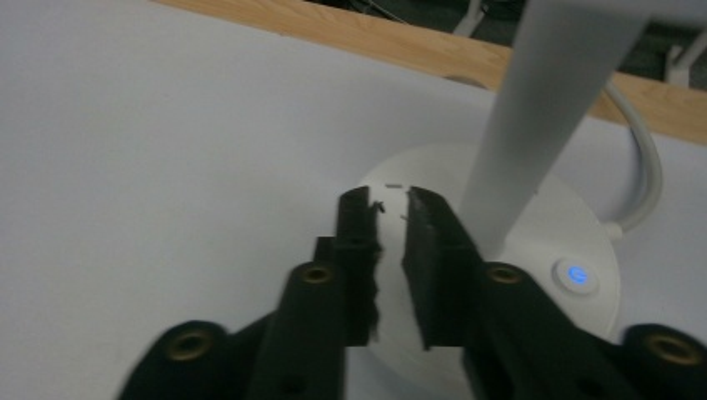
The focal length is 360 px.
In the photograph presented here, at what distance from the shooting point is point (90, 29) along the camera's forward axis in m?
0.308

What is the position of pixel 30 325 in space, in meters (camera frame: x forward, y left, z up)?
(0.161, 0.144, -0.057)

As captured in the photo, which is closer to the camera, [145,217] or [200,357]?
[200,357]

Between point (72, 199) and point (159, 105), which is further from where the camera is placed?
point (159, 105)

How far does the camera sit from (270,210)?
0.651 feet

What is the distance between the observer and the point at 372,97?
255 mm

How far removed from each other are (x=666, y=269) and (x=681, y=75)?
172.2cm

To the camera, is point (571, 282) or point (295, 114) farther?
point (295, 114)

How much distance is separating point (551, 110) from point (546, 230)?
0.084 metres

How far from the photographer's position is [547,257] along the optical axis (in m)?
0.148

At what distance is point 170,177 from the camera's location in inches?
8.35

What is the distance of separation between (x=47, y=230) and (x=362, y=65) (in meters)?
0.224

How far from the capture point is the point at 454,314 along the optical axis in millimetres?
77

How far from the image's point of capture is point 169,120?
0.790 feet

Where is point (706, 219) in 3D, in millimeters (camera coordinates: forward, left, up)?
(197, -193, -11)

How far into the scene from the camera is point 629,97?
0.285 metres

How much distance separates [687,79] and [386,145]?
1758 mm

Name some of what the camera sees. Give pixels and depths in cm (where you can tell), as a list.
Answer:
- stem [551, 107]: 8.7 cm
- white cable [651, 179]
- blue-lit button [576, 275]: 14.2 cm
